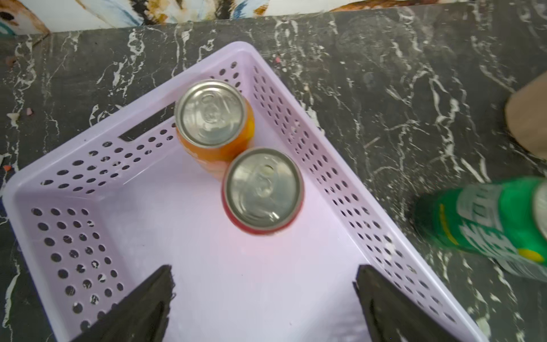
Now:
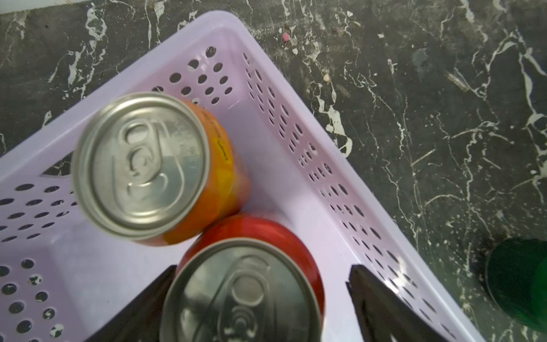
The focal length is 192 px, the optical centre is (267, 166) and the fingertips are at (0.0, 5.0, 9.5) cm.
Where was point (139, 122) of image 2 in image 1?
[210, 94]
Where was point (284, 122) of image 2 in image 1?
[279, 111]
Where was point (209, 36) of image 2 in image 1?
[234, 55]
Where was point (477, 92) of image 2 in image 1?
[404, 101]
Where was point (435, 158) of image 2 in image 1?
[379, 143]
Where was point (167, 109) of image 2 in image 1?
[224, 90]
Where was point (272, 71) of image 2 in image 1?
[272, 76]
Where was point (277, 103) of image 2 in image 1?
[274, 97]
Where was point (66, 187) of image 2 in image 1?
[127, 150]
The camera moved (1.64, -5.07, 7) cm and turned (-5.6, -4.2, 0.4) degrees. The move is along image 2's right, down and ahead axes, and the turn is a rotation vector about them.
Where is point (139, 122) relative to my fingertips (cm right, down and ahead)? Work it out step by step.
Same point in image 1: (210, 94)
Lens distortion: small
With the camera's turn undone = (210, 94) rotated by (5.6, 4.2, -0.4) degrees = (222, 74)
Disparity in x = 222 - 139 = 83 px
Pixels from centre = 222 - 267 = -45 px
Depth = (focal length * move right - pixels from centre * move ahead) / disparity = (192 * 1.64 - (-45) * 7) / 83 = (314.88 - (-315)) / 83 = 629.88 / 83 = 7.6 cm
Right of the camera = (x - centre x) * depth / focal length = (139 - 267) * 7.6 / 192 = -5.1 cm
Down from the camera = (y - centre y) * depth / focal length = (122 - 166) * 7.6 / 192 = -1.7 cm
From the fingertips = (right, down, depth) - fingertips = (-5.1, -1.7, 7.6) - (0.0, 5.0, 9.5) = (-5.1, -6.7, -1.9) cm
Would the fingertips close on that exact spot? no
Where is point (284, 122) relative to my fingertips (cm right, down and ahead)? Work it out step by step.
Same point in image 1: (279, 111)
Lens distortion: small
With the camera's turn undone = (279, 111) rotated by (5.6, 4.2, -0.4) degrees = (293, 89)
Disparity in y = 89 - 122 = -33 px
Pixels from centre = 89 - 166 = -77 px
Depth = (focal length * move down - pixels from centre * move ahead) / disparity = (192 * (-5.07) - (-77) * 7) / (-33) = (-973.44 - (-539)) / (-33) = -434.44 / (-33) = 13.2 cm
Right of the camera: about 1.2 cm
Down from the camera: about -2.8 cm
From the fingertips = (right, down, depth) - fingertips = (1.2, -2.8, 13.2) - (0.0, 5.0, 9.5) = (1.2, -7.8, 3.7) cm
Would the fingertips close on that exact spot? no
